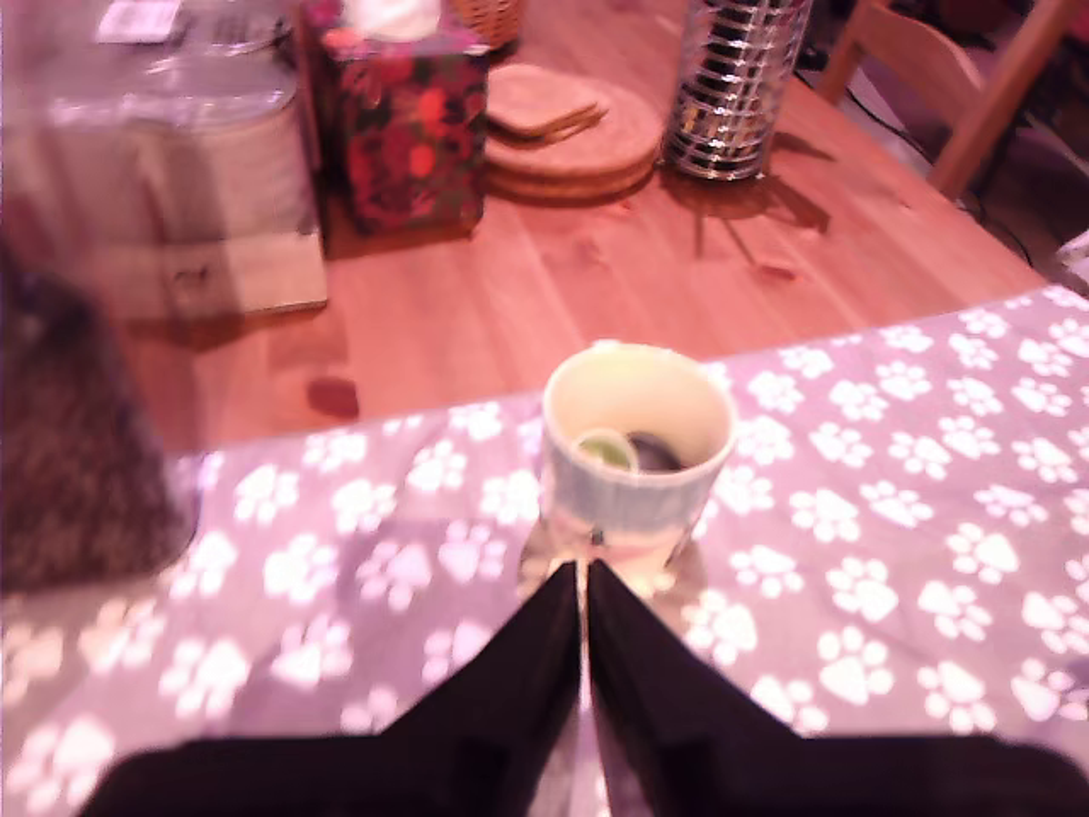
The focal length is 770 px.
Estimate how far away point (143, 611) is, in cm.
32.1
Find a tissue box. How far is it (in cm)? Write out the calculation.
Pixel: (399, 106)
Edge pixels: (393, 43), (393, 228)
Span in pixels = 228 − 43 = 185 px
Physical span ≈ 12.1 cm
Distance from the camera = focal length × physical span / span in pixels = 770 × 12.1 / 185 = 50.4 cm
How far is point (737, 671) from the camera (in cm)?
32.2
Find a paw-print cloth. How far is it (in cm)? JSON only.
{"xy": [882, 577], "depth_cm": 36.2}
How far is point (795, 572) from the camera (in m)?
0.36
